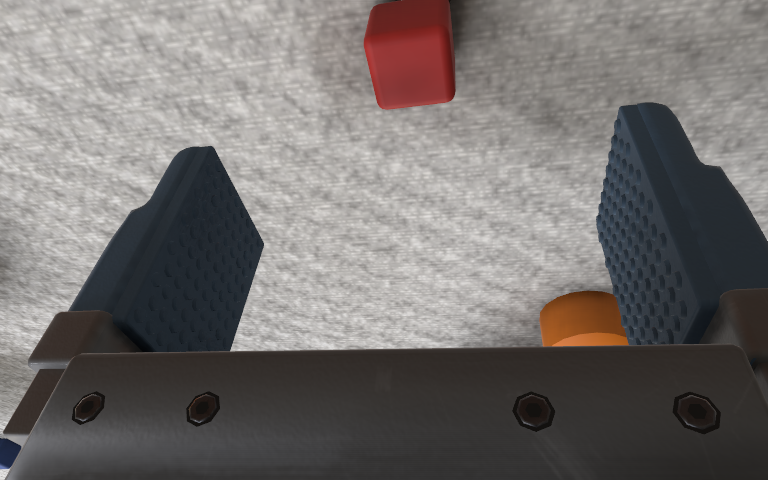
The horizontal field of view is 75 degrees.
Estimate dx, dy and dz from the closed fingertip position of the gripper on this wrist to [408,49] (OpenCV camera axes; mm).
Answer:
(0, -38, 7)

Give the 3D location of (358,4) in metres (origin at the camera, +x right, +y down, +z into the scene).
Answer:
(-0.008, -0.072, 0.153)

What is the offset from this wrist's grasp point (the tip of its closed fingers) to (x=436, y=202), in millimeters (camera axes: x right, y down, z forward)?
(15, -2, 82)

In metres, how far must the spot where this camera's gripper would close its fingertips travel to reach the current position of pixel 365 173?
0.076

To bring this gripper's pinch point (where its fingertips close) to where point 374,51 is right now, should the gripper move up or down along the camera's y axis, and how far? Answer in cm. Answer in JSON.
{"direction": "up", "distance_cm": 3.8}

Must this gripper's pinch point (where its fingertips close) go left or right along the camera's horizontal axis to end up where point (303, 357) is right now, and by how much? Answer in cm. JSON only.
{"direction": "left", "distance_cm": 1.9}

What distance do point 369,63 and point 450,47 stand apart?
0.075 ft

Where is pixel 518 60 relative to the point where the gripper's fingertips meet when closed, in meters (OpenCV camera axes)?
(0.036, -0.044, 0.032)

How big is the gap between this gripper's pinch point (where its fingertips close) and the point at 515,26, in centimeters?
6.6

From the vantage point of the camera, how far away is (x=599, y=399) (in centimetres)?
6.0

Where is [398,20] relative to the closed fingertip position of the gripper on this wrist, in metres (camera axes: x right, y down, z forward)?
(-0.003, -0.047, 0.009)

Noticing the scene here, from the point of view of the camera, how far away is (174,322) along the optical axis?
0.105 metres

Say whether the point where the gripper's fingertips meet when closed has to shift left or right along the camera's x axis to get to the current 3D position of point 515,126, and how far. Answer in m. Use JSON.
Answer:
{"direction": "right", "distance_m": 0.040}

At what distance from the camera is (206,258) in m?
0.119

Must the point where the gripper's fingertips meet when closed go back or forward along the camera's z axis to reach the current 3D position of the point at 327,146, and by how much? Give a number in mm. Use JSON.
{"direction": "forward", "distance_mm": 64}

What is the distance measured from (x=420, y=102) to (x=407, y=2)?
0.095 ft

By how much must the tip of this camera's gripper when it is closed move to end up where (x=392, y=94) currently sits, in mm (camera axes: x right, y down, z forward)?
(-5, -29, 18)

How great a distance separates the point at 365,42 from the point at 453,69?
0.086 feet

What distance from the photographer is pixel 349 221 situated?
225 mm

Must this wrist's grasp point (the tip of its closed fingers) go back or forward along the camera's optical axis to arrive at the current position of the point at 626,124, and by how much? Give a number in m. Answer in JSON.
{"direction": "back", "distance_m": 0.027}
